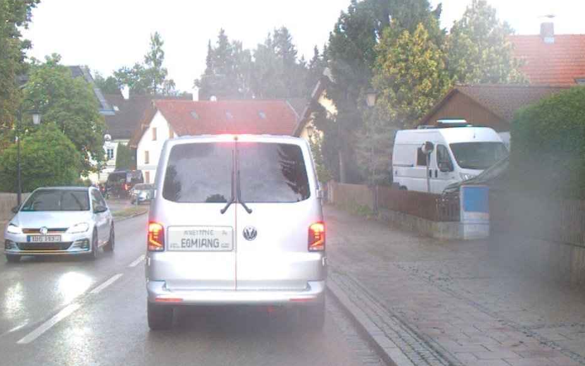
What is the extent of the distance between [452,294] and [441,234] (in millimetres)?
12070

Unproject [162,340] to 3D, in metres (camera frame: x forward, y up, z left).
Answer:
(9.82, -1.45, 1.26)

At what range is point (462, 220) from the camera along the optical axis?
80.6ft

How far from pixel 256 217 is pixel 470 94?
78.7 ft

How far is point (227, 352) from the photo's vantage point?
9.68m

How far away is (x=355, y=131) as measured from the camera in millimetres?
41478

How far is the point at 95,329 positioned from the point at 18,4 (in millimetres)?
27611

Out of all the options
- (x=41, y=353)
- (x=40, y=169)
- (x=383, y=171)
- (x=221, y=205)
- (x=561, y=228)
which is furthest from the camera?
(x=40, y=169)

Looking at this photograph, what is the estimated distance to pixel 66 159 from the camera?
55258mm

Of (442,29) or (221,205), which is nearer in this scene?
(221,205)

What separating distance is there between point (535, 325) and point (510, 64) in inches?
1157

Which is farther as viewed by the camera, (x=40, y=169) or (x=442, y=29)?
(x=40, y=169)

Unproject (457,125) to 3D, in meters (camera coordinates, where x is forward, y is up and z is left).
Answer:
(30.78, 1.63, -4.88)

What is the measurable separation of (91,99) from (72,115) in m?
2.38

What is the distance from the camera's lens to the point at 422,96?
37839 millimetres

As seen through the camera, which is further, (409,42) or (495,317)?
(409,42)

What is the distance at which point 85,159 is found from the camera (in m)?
64.1

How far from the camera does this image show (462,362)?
26.6 feet

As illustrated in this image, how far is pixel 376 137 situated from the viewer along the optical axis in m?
36.7

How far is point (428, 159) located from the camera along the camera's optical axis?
30508 mm

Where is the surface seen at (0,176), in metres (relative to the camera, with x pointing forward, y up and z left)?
(58.54, 0.39, 17.00)

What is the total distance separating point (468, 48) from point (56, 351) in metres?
31.2

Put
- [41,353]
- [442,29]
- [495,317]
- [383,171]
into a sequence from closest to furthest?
[41,353], [495,317], [383,171], [442,29]
